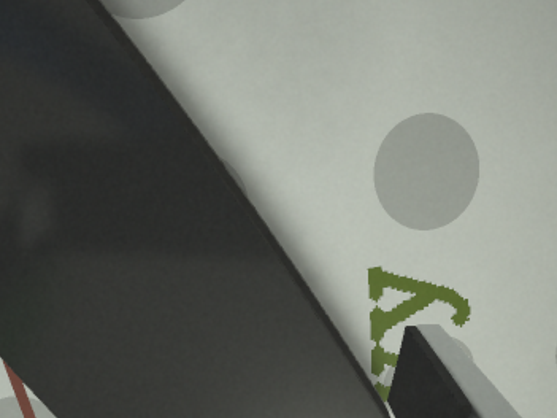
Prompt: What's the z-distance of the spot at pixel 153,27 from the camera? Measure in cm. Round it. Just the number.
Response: 11

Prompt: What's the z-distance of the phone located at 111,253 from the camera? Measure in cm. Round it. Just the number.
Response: 11

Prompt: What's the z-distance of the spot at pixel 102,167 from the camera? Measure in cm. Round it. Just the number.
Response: 10

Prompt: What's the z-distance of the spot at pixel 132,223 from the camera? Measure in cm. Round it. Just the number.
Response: 11

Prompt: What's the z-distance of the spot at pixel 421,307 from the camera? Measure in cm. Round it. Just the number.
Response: 13

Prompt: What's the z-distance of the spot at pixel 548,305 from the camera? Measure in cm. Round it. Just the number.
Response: 14

